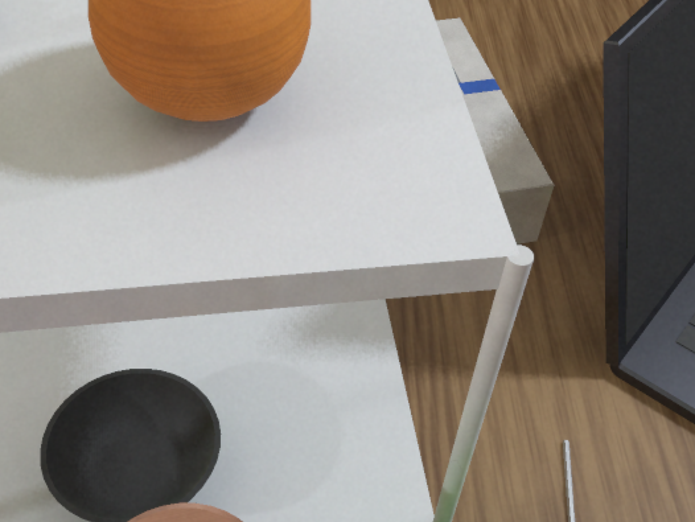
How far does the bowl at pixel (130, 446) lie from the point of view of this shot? 18.9 inches
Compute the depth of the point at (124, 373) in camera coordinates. 19.0 inches
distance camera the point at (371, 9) 15.2 inches
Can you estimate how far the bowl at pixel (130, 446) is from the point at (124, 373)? 1.5 inches
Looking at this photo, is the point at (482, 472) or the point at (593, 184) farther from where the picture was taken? the point at (593, 184)
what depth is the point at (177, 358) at 20.6 inches
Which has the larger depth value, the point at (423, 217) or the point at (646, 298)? the point at (646, 298)
